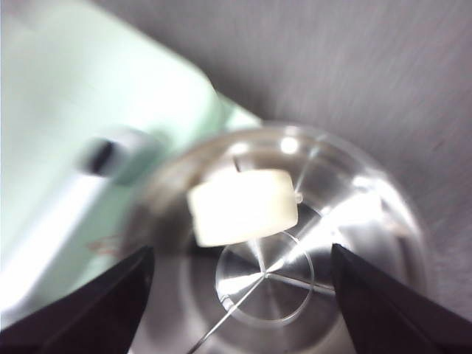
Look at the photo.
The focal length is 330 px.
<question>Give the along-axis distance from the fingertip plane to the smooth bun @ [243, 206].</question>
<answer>5 centimeters</answer>
